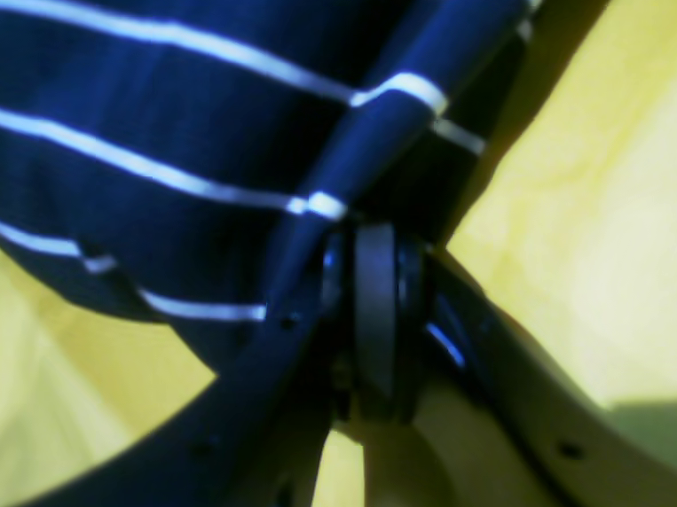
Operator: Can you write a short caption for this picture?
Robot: Dark striped fabric at the gripper, above a yellow surface.
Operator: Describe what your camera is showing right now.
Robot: I see a blurry close-up of dark navy fabric with thin white stripes, next to dark gripper parts, over a yellowish surface.
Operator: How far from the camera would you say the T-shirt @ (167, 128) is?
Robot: Maybe 0.125m.
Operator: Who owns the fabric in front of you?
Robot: I can't tell from the photo who owns it.
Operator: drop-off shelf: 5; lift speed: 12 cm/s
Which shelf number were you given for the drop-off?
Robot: The drop-off shelf is number 5.
